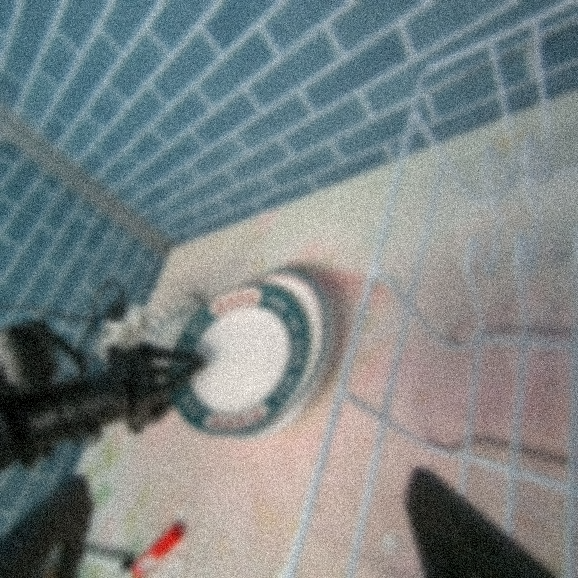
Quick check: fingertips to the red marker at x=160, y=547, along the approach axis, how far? 0.153 meters.
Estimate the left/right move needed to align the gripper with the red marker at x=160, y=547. 0.094 meters left.
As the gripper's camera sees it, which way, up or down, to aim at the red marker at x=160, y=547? Down.
